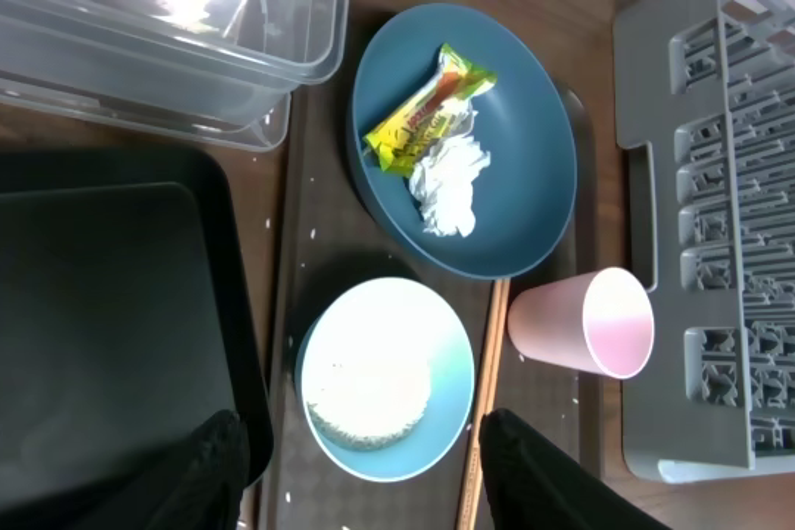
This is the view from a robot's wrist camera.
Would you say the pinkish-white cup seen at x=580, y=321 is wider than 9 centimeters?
No.
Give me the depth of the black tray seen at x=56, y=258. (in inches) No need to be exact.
The black tray seen at x=56, y=258 sits about 10 inches away.
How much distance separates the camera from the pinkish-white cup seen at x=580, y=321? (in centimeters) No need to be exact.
Looks like 32 centimeters.
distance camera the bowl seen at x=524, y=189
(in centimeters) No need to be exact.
40 centimeters, roughly.
